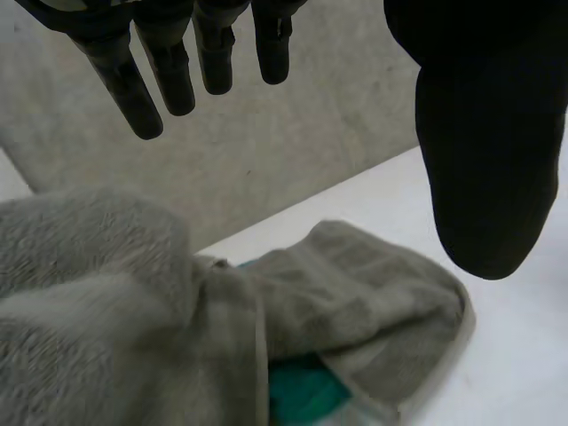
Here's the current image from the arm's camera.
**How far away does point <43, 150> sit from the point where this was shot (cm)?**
It's 60.7 centimeters away.

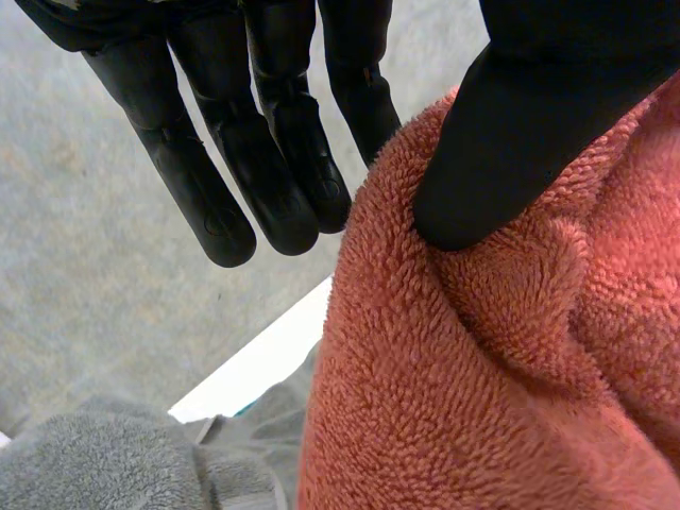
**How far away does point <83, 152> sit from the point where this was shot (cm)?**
It's 60.3 centimeters away.

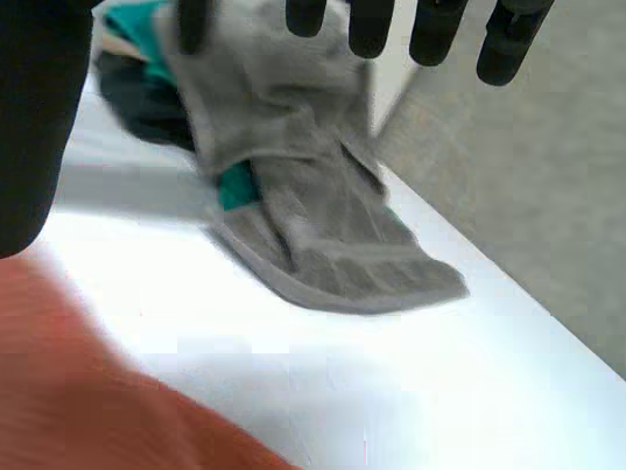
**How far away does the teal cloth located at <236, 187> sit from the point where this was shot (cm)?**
It's 46.7 centimeters away.

